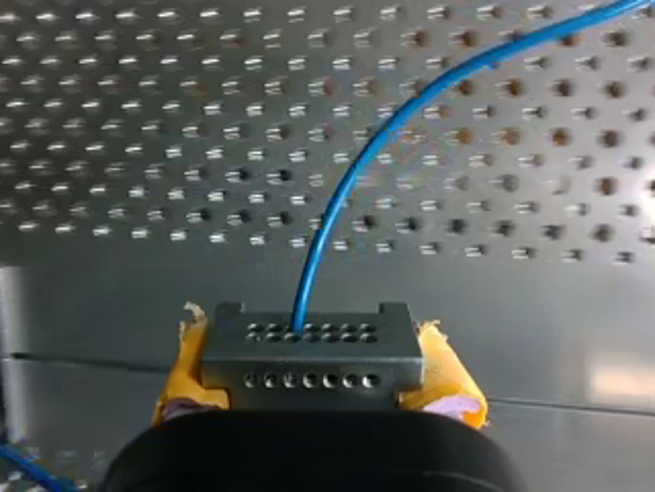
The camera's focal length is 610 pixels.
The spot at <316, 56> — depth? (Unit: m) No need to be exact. 0.27
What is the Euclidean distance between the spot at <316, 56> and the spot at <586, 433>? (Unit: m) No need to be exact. 0.21
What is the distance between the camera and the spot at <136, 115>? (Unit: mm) 289
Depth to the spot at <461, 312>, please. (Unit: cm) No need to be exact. 28
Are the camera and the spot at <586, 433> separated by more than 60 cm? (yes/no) no
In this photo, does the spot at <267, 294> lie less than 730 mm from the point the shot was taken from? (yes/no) yes
